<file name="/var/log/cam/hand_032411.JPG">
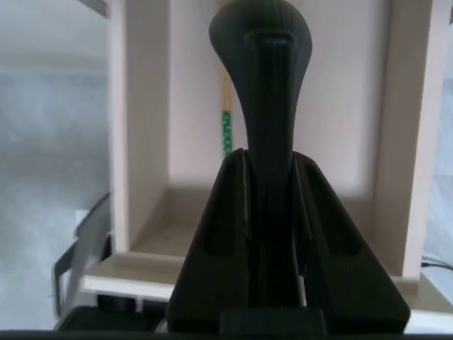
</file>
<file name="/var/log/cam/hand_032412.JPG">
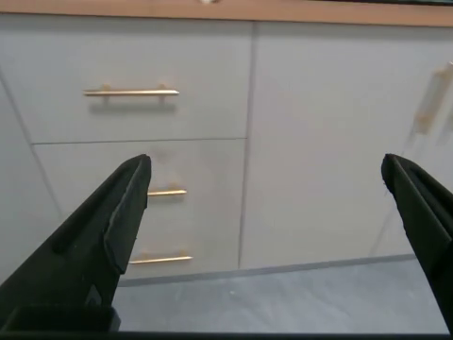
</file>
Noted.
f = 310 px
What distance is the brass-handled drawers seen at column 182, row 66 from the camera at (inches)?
About 20.1 inches.
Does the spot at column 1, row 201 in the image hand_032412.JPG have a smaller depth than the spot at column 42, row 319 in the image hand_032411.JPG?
Yes.
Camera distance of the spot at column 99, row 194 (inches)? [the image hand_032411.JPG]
About 38.1 inches.
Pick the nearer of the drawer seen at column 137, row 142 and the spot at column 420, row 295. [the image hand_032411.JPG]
The spot at column 420, row 295.
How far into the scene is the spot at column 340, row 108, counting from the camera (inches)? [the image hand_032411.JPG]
About 17.4 inches.
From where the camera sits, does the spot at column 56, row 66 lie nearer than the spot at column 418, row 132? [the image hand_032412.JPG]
Yes.
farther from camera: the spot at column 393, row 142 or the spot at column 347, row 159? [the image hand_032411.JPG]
The spot at column 347, row 159.
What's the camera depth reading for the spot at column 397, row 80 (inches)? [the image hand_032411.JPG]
About 14.3 inches.
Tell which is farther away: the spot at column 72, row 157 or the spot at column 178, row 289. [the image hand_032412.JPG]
The spot at column 178, row 289.
